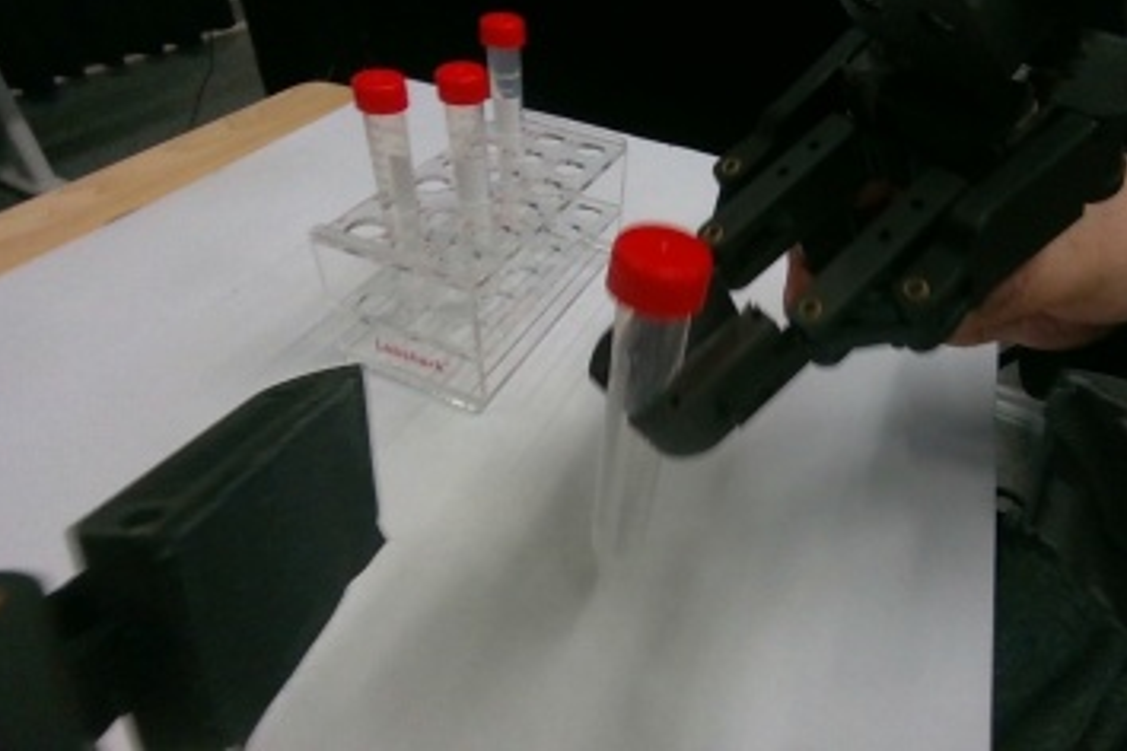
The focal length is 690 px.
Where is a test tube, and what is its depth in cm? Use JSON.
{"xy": [380, 84], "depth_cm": 27.2}
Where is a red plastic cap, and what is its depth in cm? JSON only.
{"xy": [663, 256], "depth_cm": 14.1}
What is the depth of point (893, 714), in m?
0.230
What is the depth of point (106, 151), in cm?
165.4
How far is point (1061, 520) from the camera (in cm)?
8.2
